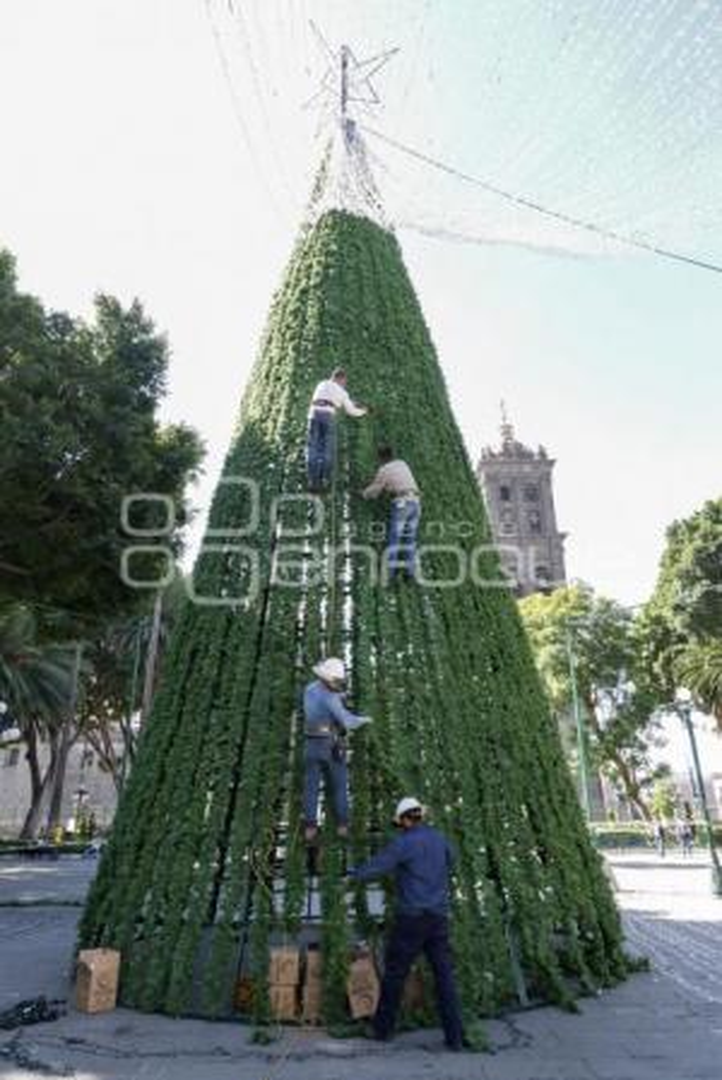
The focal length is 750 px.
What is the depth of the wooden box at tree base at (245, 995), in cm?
533.2
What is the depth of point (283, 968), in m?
5.23
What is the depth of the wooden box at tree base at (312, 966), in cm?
524.4
